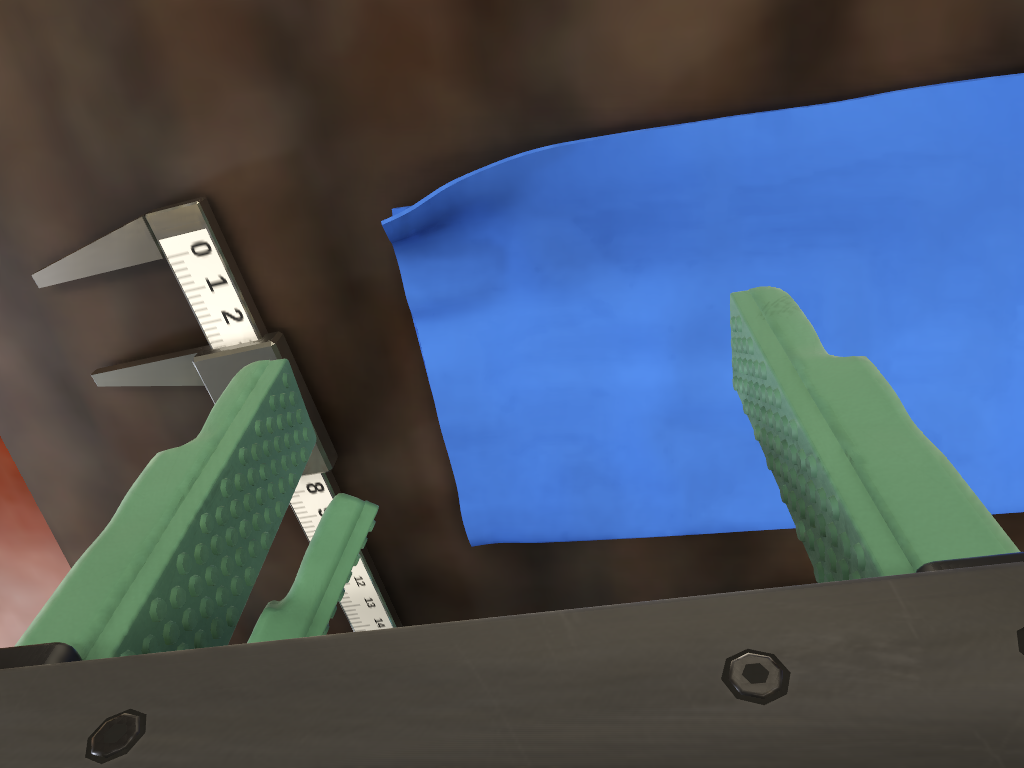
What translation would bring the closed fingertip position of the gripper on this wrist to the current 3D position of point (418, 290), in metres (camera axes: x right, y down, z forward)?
(-0.024, -0.021, 0.049)

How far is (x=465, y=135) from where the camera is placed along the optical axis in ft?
0.616

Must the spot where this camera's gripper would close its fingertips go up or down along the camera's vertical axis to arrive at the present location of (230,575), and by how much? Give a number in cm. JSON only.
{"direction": "down", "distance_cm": 3.2}

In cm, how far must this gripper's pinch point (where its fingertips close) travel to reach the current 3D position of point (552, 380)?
6.5

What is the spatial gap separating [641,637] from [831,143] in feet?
0.500

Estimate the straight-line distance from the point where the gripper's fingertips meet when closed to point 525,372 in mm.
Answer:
64

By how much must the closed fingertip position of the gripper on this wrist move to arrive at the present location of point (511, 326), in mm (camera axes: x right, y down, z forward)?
(0, -13, 57)

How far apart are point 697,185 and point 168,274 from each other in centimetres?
14.3

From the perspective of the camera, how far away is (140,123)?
0.634ft

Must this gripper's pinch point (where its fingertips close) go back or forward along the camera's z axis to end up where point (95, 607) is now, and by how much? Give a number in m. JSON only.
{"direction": "back", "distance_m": 0.057}

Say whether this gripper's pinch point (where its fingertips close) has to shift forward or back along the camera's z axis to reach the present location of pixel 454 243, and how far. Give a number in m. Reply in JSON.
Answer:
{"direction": "forward", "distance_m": 0.046}

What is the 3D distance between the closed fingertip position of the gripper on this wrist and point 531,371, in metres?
0.064

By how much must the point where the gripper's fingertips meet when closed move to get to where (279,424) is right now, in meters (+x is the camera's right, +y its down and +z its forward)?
(-0.043, 0.010, -0.009)

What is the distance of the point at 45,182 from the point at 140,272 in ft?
0.103

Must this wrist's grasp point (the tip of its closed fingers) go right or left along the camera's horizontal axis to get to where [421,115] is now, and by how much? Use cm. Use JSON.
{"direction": "left", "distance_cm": 2.1}

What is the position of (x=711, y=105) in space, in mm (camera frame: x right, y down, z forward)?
(46, -64, 179)

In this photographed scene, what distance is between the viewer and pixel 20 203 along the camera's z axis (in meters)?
0.207

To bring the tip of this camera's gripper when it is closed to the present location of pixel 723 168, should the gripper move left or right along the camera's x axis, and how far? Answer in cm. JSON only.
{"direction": "right", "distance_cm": 5.0}

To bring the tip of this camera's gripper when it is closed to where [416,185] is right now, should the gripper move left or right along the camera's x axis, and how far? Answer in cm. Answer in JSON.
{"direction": "left", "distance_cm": 2.4}

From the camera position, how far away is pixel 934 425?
0.697 ft
